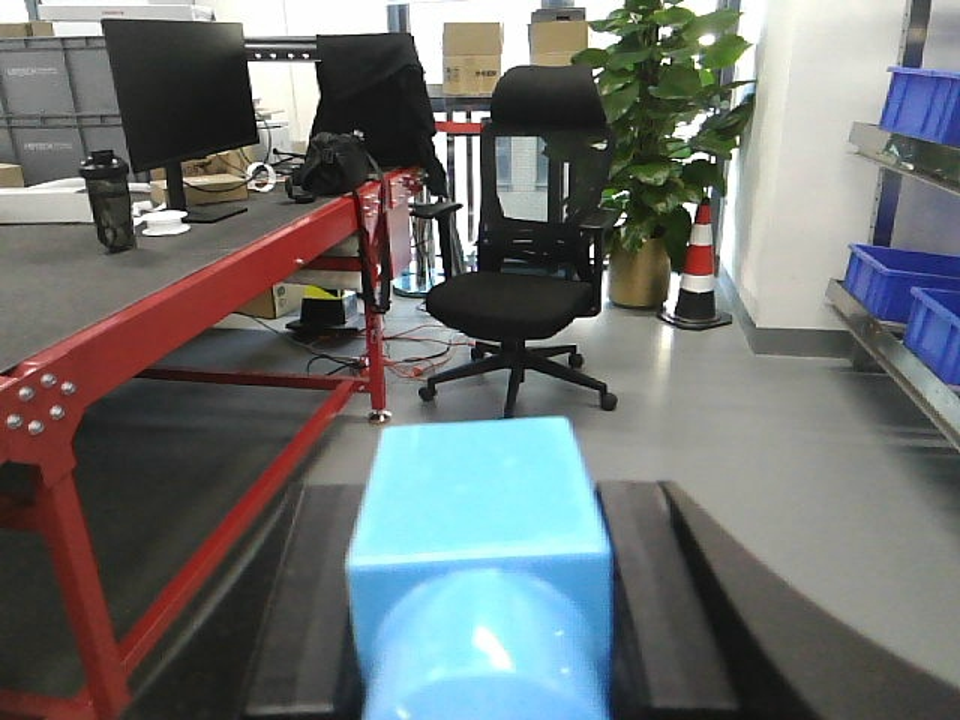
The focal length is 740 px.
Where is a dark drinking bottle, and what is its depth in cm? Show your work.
Position in the image: (107, 201)
Endpoints: (102, 150), (112, 253)
Size in pixels = √((112 - 102)² + (253 - 150)²) = 103 px
Real size ≈ 20.7 cm
Distance from the camera = focal length · real size / size in pixels = 740 · 20.7 / 103 = 148.7 cm
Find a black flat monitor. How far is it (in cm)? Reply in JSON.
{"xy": [179, 95], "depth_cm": 171.0}
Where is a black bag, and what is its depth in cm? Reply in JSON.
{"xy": [336, 164], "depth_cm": 203.0}
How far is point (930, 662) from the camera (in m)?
1.403
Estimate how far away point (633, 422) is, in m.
2.286
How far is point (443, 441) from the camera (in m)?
0.106
